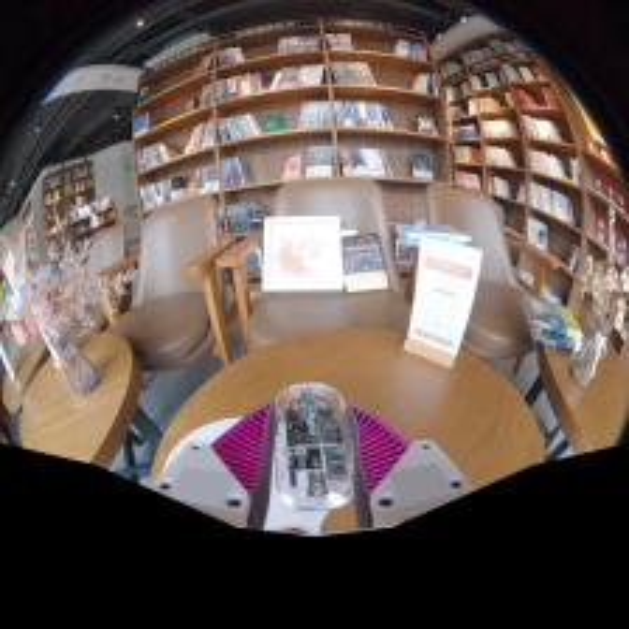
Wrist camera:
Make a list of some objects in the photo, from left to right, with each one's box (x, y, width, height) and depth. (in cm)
brown leather chair: [107, 199, 126, 172], 80.6 cm
dark book: [171, 177, 17, 22], 167.0 cm
brown leather chair: [219, 180, 191, 168], 92.1 cm
white framed picture: [261, 216, 82, 76], 91.7 cm
colorful book: [264, 115, 20, 17], 149.6 cm
colorful book: [284, 154, 16, 26], 173.3 cm
colorful book: [343, 233, 45, 59], 89.2 cm
white sign stand: [404, 239, 79, 129], 34.9 cm
colorful book: [413, 152, 19, 28], 155.2 cm
dark book: [416, 112, 22, 23], 131.1 cm
brown leather chair: [427, 185, 132, 174], 63.6 cm

